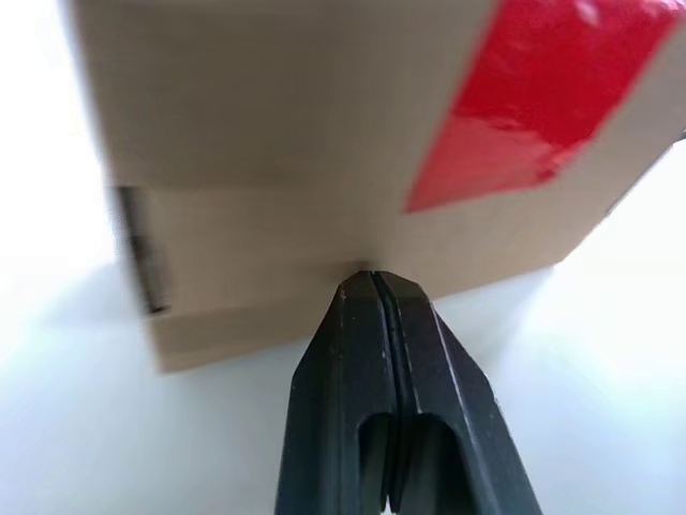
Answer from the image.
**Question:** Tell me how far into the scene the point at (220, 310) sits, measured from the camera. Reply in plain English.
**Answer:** That's 8.5 centimetres.

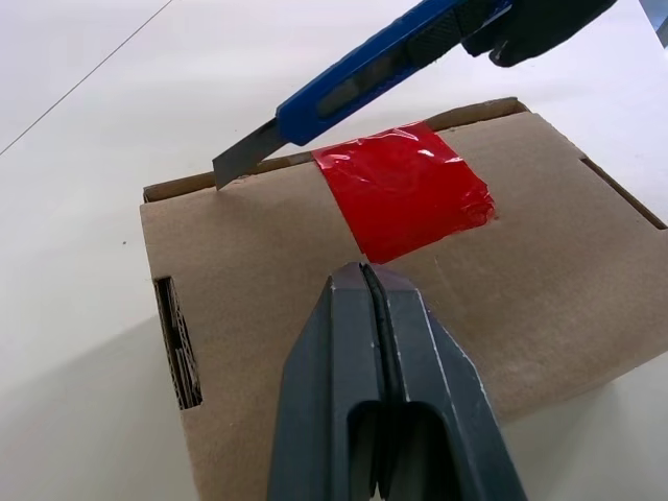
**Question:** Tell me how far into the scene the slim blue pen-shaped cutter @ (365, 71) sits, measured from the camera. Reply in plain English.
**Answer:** That's 11.1 centimetres.

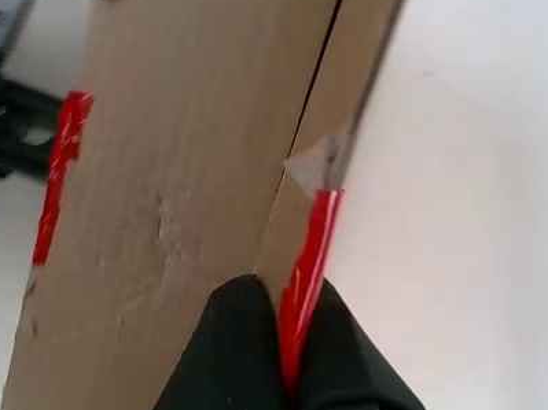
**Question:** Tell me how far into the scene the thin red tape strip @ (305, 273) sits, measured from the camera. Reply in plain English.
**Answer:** That's 7.3 centimetres.

